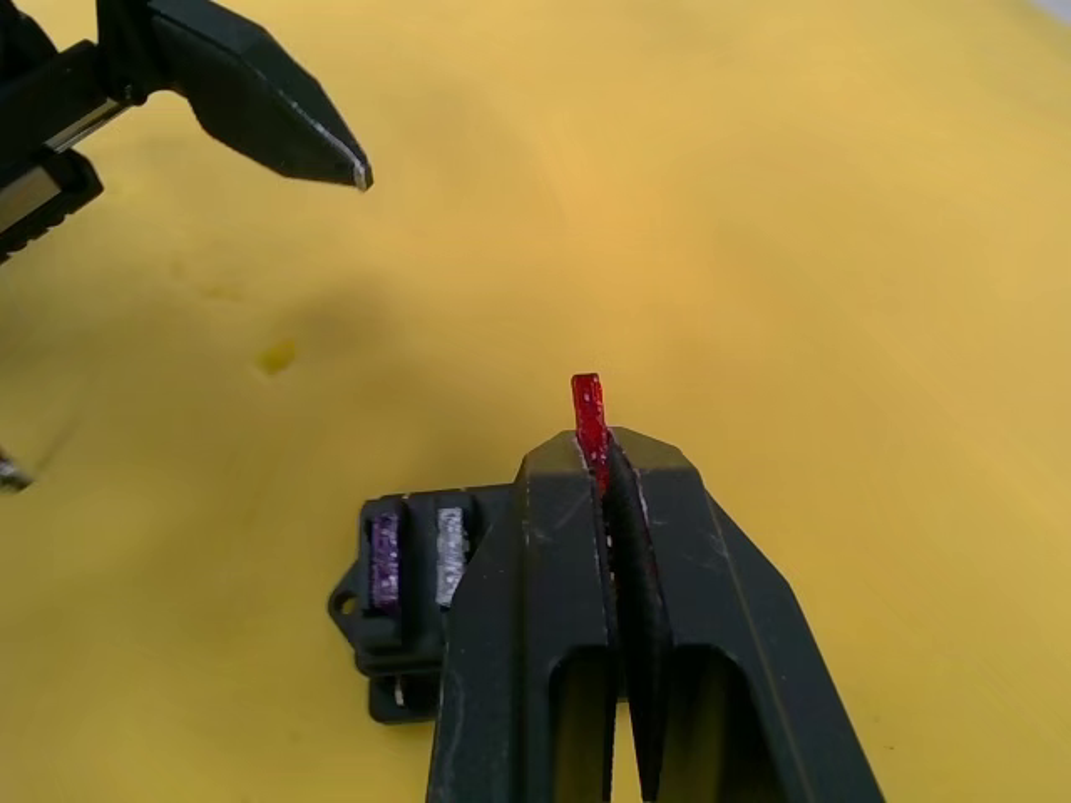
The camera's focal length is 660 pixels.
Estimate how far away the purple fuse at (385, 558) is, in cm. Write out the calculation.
Physical size ≈ 1.9 cm
Edges: (385, 514), (385, 611)
Apparent size = 611 − 514 = 97 px
Depth = focal length × physical size / apparent size = 660 × 1.9 / 97 = 12.9 cm
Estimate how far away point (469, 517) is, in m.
0.136
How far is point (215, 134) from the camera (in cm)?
14.5
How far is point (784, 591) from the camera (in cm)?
6.6
